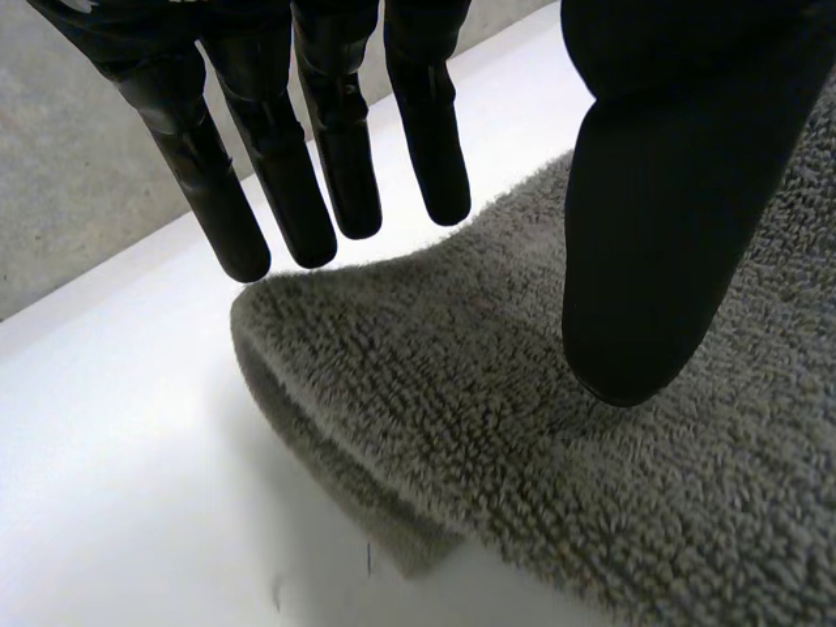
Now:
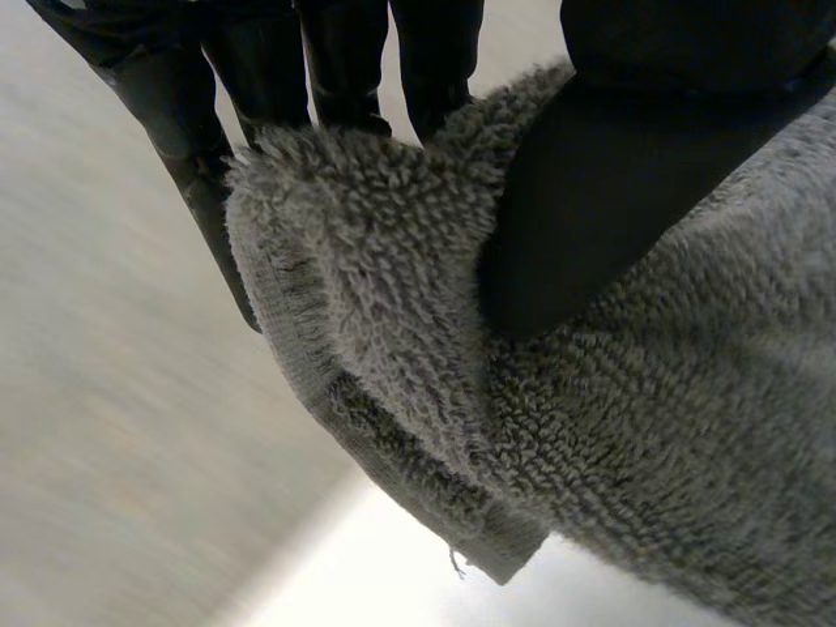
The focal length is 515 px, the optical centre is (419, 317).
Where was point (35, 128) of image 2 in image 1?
out of view
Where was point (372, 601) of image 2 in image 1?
[27, 355]
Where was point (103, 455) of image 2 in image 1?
out of view
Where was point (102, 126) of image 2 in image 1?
out of view
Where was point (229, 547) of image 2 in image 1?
out of view
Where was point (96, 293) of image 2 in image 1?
out of view
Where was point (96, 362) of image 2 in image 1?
out of view
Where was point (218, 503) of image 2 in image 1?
out of view
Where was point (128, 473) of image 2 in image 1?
out of view
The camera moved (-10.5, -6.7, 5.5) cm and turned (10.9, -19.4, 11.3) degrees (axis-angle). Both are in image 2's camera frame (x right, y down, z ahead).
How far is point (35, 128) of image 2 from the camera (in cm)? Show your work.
Same point in image 1: out of view, so can't triangulate
Depth ≈ 45.4 cm
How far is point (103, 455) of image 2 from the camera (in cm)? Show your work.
Same point in image 1: out of view, so can't triangulate
Depth ≈ 46.3 cm
